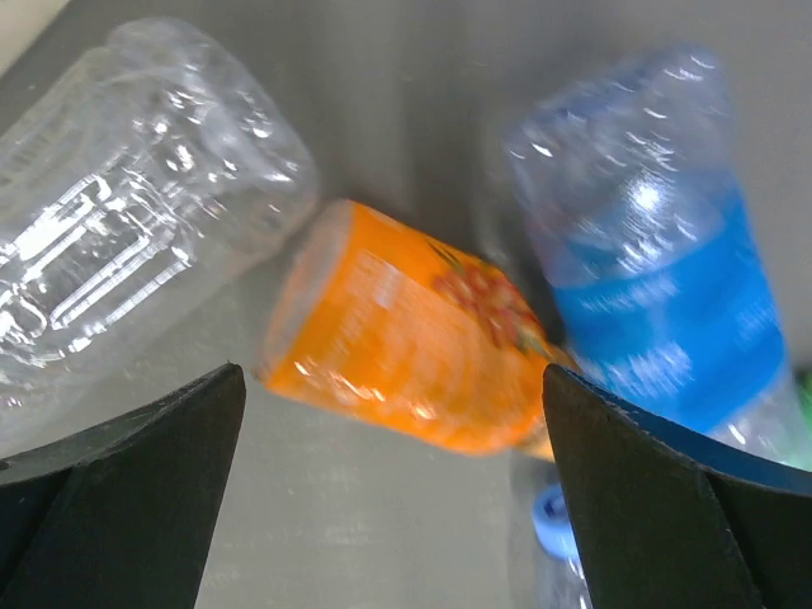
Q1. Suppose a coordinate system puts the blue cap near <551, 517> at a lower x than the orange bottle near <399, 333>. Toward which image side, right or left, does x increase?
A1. Left

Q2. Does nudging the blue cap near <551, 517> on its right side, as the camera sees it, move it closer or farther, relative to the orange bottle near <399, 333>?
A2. Closer

